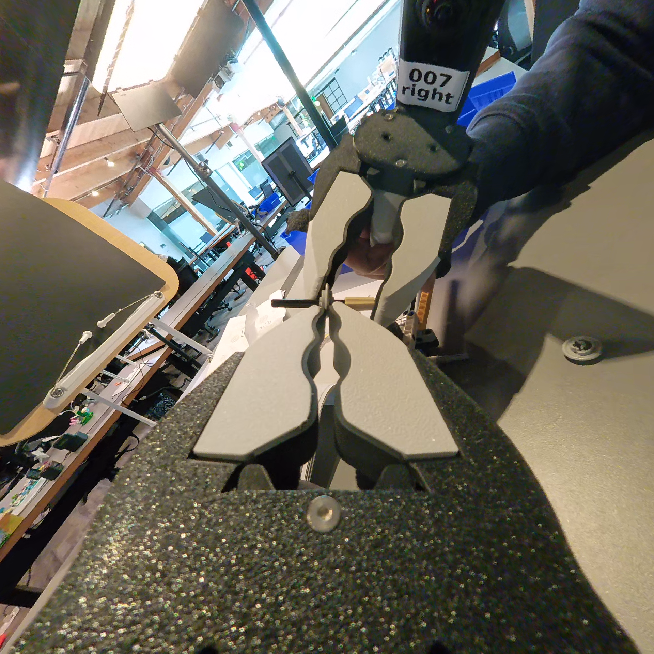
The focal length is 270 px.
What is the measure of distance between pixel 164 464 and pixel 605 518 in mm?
180

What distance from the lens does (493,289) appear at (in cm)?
25.1

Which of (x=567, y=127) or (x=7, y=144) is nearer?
(x=567, y=127)

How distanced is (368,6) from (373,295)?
261.67 inches

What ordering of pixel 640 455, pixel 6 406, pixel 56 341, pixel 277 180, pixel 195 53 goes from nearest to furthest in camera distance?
pixel 640 455, pixel 6 406, pixel 56 341, pixel 195 53, pixel 277 180

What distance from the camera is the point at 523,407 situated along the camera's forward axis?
171mm

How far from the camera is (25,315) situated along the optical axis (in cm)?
36.3

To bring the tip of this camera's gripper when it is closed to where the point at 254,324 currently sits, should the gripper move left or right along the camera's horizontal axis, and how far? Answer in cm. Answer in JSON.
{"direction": "left", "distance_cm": 13.0}

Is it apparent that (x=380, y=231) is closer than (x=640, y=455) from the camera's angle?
No

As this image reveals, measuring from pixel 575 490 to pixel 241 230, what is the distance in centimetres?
326.5

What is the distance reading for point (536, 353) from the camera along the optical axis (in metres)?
0.189

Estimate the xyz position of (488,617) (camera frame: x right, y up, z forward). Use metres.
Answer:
(0.023, -0.041, 0.039)

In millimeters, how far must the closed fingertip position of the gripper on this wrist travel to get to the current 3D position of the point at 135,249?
497

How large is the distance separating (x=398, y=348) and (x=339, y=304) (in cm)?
3.7

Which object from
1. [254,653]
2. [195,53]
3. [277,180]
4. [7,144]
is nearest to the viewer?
[254,653]

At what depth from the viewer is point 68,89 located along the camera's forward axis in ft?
11.537

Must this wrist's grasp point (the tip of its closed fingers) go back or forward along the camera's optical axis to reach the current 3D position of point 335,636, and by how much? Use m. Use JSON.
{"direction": "back", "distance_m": 0.107}

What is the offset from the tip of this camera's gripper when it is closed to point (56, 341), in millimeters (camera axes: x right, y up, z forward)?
(-365, -29, 226)

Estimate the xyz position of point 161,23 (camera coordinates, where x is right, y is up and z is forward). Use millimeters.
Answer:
(-323, 591, 534)

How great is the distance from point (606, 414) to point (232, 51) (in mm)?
6265

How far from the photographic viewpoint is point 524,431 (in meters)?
0.162

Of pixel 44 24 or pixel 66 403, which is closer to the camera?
pixel 66 403

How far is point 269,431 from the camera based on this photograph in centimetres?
6.9

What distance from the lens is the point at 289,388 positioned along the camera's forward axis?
0.264 feet

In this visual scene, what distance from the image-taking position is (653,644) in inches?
3.80

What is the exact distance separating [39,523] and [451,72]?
1.896 m

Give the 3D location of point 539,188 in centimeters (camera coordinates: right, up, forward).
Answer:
(23.9, 15.6, 30.8)
